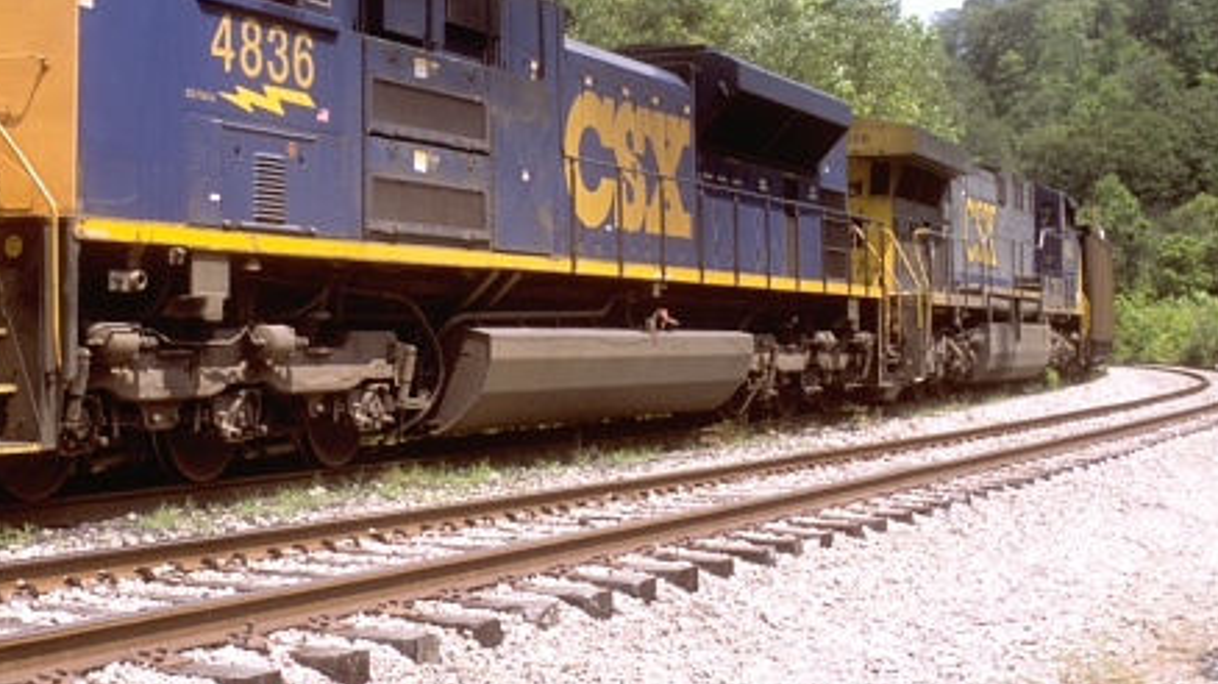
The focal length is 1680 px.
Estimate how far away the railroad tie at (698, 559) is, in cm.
757.0
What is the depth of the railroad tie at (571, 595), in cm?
656.2
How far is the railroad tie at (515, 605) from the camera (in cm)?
634.0
